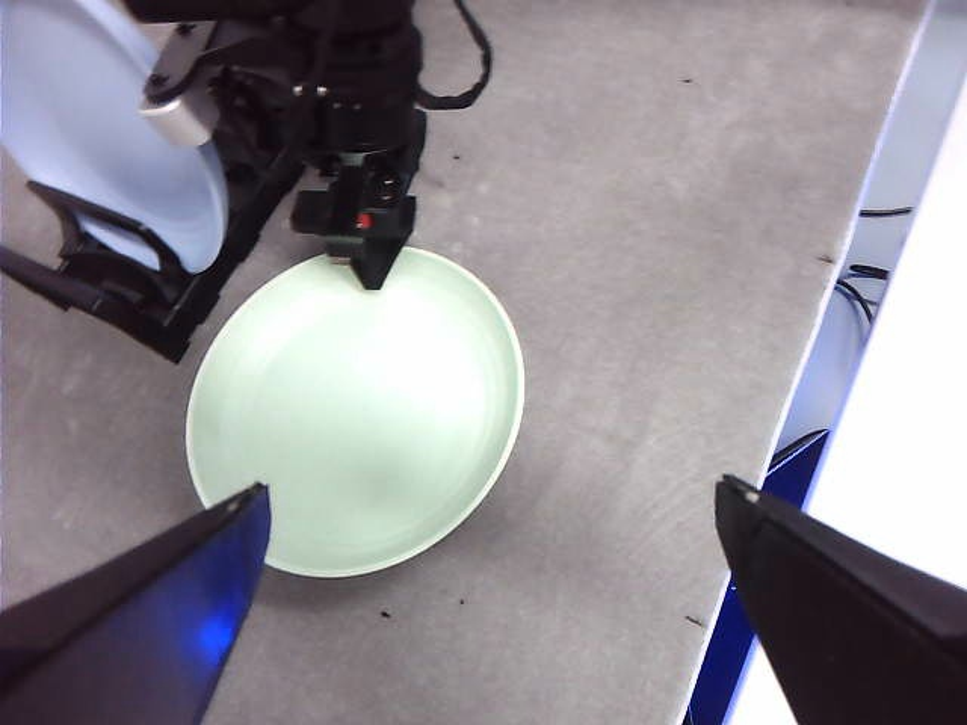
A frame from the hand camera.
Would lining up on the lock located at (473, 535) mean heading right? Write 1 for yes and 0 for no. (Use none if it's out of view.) none
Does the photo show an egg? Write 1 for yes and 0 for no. 0
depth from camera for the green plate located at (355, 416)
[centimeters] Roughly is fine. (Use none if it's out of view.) 41 cm
